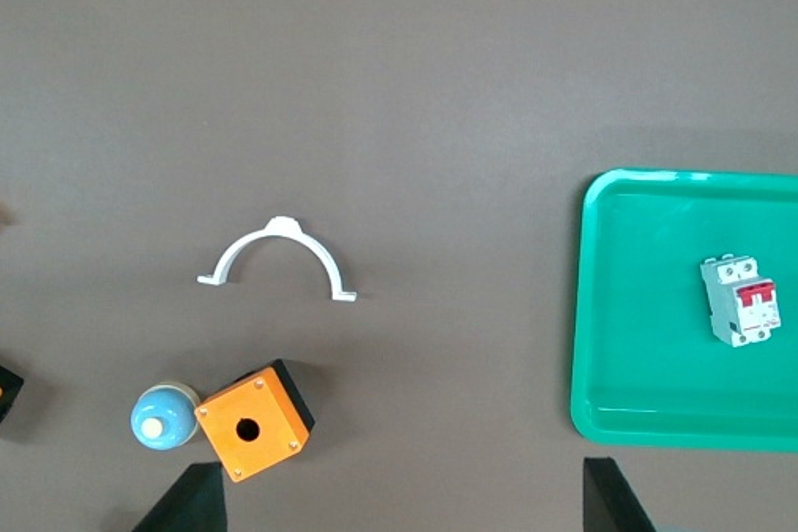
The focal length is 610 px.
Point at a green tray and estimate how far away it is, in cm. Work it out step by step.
Pixel: (645, 340)
Edges: (747, 448), (761, 174)
Size in the image = √((761 − 747)² + (448 − 174)²) = 274 px
Physical size ≈ 26.2 cm
Distance from the camera = focal length × physical size ÷ size in the image = 610 × 26.2 ÷ 274 = 58.3 cm
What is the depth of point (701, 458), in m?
0.612
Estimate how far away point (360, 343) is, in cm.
60.5
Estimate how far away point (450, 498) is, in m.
0.619
